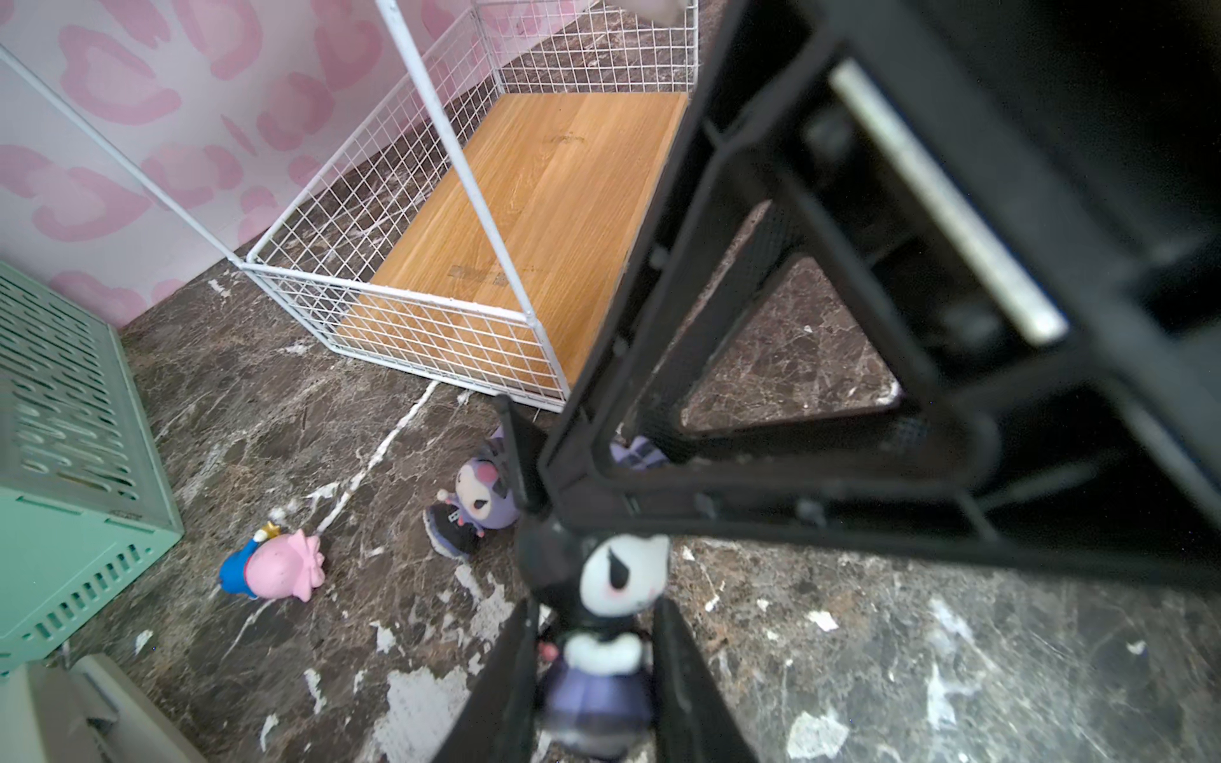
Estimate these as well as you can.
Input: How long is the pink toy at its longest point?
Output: 51 millimeters
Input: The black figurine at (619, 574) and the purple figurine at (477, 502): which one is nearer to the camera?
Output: the black figurine
